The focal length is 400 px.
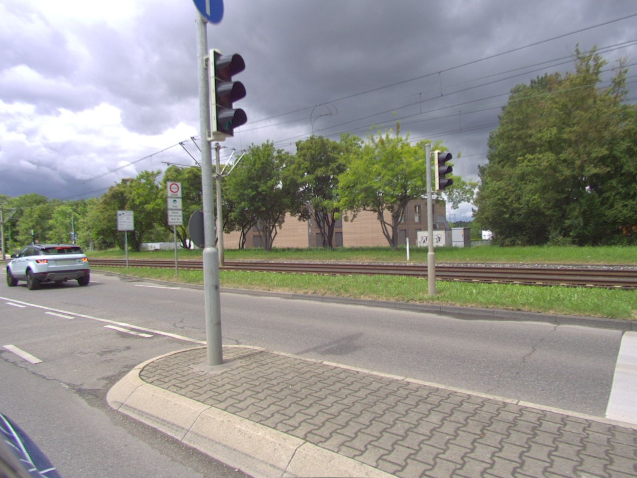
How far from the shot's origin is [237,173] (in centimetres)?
2891

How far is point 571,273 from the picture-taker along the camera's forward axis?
13.4m

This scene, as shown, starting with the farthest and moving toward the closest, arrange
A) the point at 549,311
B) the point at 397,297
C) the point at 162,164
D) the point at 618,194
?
the point at 618,194 > the point at 162,164 > the point at 397,297 > the point at 549,311

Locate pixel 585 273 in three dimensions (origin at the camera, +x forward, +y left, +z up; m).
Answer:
(13.20, -9.05, -1.12)

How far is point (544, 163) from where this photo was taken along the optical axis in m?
24.6

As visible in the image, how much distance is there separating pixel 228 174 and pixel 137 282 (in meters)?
13.6

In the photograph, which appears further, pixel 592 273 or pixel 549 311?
pixel 592 273

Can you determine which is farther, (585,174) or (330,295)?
(585,174)

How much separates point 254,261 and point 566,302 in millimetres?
22702

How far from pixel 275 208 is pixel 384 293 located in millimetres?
22619

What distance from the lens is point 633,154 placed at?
23407 mm

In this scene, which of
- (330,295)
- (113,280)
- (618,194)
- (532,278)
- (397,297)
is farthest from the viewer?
(618,194)

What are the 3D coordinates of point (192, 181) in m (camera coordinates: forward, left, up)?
(34.61, 10.81, 4.84)

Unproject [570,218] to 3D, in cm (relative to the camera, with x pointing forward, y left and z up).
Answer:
(2727, -1765, 141)

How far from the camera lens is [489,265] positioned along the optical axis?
17347mm

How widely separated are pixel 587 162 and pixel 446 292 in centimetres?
2306

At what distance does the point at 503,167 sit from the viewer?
3088cm

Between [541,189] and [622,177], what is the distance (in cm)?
475

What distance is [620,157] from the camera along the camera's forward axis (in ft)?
75.6

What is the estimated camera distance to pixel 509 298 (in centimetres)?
760

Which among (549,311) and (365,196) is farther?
(365,196)

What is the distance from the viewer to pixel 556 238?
26.4m

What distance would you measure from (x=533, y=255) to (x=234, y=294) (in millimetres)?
13618
